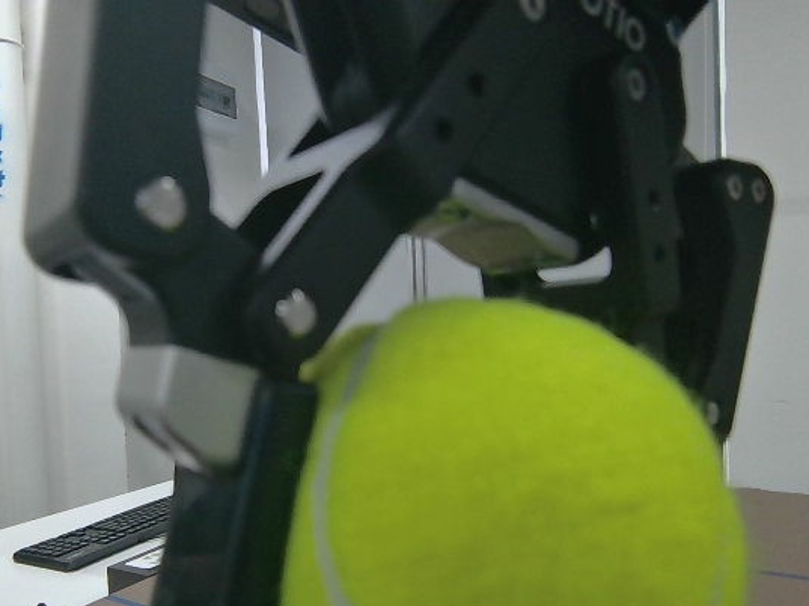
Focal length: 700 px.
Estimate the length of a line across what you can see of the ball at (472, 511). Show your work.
Real span ≈ 6.2 cm
Edges: (296, 511), (735, 511)
Apparent span = 735 − 296 = 439 px
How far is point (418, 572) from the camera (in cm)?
8.6
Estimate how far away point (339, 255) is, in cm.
9.4
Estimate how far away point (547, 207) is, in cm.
11.6
